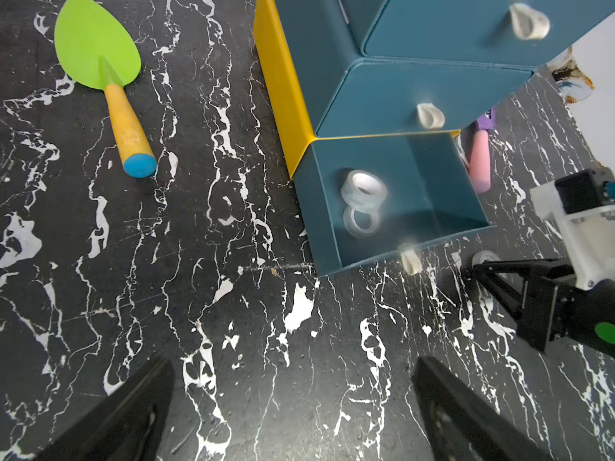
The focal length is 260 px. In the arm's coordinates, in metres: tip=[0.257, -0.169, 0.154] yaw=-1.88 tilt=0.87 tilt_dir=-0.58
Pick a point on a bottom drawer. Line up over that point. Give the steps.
Bottom drawer: pixel (431, 210)
Going straight down, the gripper lands at: (245, 347)
Error right in the picture ≈ 0.223 m
Error up in the picture ≈ 0.148 m
Picture right, in the arm's axes = (cos(yaw), sin(yaw)) = (cos(-1.88), sin(-1.88)) = (-0.304, -0.953)
Picture up, in the arm's axes = (-sin(yaw), cos(yaw)) = (0.953, -0.304)
Move = error right × picture right + error up × picture up = 0.223 × (-0.304, -0.953) + 0.148 × (0.953, -0.304) = (0.073, -0.258) m
Target = tip + move = (0.257, -0.169) + (0.073, -0.258) = (0.330, -0.427) m
Distance to move = √(0.073² + (-0.258)²) = 0.268 m
Lined up to begin with (within 0.02 m)? 0.268 ≥ 0.02, so no
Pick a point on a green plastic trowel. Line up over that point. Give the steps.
Green plastic trowel: pixel (97, 53)
Going straight down, the gripper lands at: (245, 347)
Error right in the picture ≈ -0.170 m
Error up in the picture ≈ 0.263 m
Picture right, in the arm's axes = (cos(yaw), sin(yaw)) = (cos(-1.88), sin(-1.88)) = (-0.304, -0.953)
Picture up, in the arm's axes = (-sin(yaw), cos(yaw)) = (0.953, -0.304)
Move = error right × picture right + error up × picture up = -0.170 × (-0.304, -0.953) + 0.263 × (0.953, -0.304) = (0.302, 0.082) m
Target = tip + move = (0.257, -0.169) + (0.302, 0.082) = (0.559, -0.087) m
Distance to move = √(0.302² + 0.082²) = 0.313 m
Lined up to begin with (within 0.02 m)? 0.313 ≥ 0.02, so no
